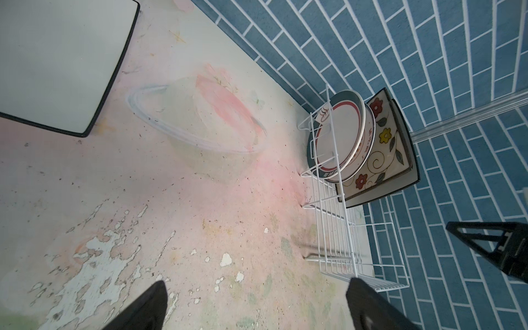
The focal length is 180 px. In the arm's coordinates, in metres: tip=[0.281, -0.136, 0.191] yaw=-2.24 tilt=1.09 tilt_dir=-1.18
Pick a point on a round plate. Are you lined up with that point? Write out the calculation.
Round plate: pixel (358, 159)
Going straight down, the gripper lands at: (151, 271)
Error right in the image ≈ 0.323 m
Error up in the image ≈ 0.198 m
Image right, in the arm's axes = (cos(yaw), sin(yaw)) = (cos(-2.24), sin(-2.24)) = (-0.620, -0.784)
Image up, in the arm's axes = (-sin(yaw), cos(yaw)) = (0.784, -0.620)
Move = error right * image right + error up * image up = 0.323 * (-0.620, -0.784) + 0.198 * (0.784, -0.620) = (-0.045, -0.376) m
Goal = tip + move = (0.281, -0.136) + (-0.045, -0.376) = (0.236, -0.512) m
Length of the move = sqrt((-0.045)^2 + (-0.376)^2) = 0.379 m
Lined up (within 0.02 m)? 0.379 >= 0.02, so no
